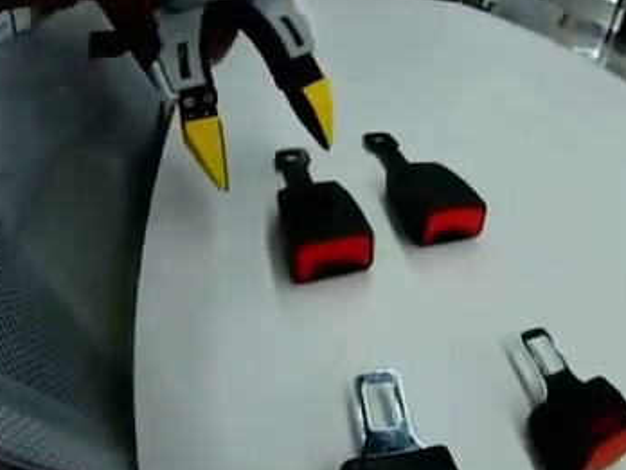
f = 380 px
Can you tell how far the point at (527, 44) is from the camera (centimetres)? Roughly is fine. 92 cm, roughly.
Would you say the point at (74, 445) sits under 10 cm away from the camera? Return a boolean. false
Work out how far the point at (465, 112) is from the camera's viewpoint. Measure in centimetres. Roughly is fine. About 43 cm from the camera.
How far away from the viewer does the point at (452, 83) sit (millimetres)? Its depth is about 516 mm.
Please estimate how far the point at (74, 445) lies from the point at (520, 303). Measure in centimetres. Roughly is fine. 28 cm
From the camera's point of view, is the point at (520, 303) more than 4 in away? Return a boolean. true
